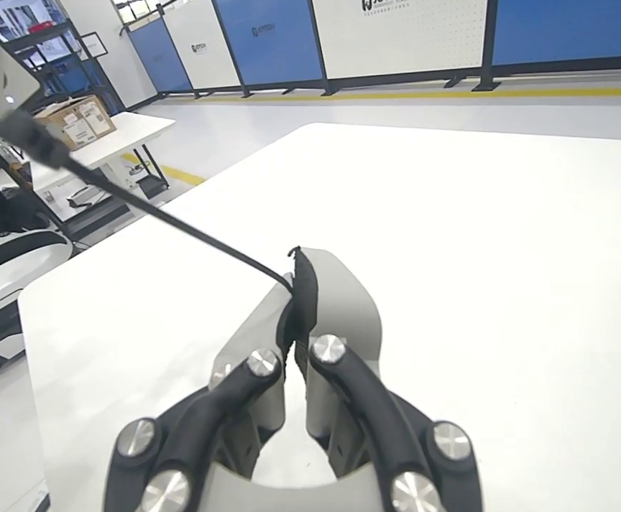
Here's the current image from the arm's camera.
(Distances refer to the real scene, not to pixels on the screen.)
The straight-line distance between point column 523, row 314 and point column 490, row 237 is 8.8 cm.
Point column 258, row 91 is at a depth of 358.2 cm.
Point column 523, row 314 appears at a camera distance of 22.9 cm.
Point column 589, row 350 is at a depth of 19.9 cm.
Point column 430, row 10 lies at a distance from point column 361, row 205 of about 238.2 cm.
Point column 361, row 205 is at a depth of 38.7 cm.
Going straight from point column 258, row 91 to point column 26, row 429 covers 347.1 cm.
